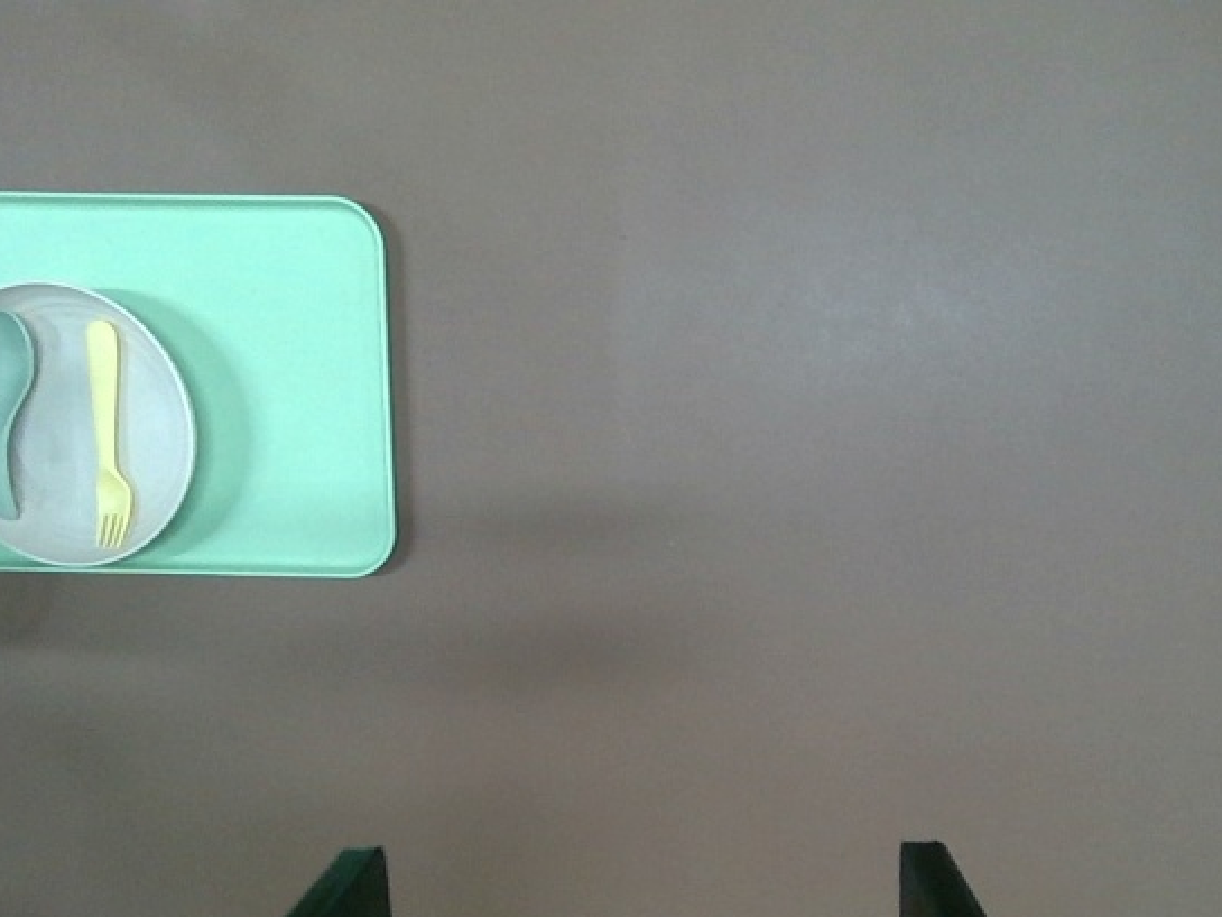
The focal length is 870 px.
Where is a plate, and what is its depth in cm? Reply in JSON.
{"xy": [149, 438], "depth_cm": 61.9}
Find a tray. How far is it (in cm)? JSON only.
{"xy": [297, 382], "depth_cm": 61.5}
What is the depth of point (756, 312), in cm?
60.0
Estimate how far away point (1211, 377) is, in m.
0.599
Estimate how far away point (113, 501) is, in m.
0.623
